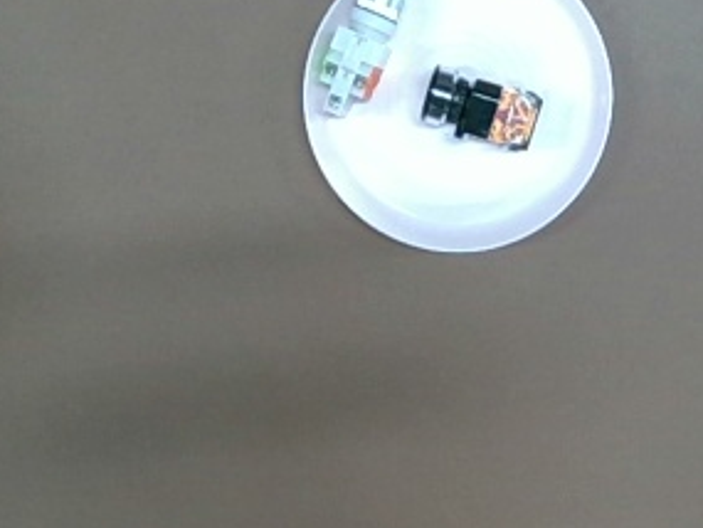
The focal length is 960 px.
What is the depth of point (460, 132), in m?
0.561
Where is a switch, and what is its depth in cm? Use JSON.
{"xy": [482, 114], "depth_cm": 55.8}
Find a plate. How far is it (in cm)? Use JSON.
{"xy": [408, 201], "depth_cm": 59.1}
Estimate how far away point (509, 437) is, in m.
0.615
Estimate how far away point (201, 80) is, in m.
0.588
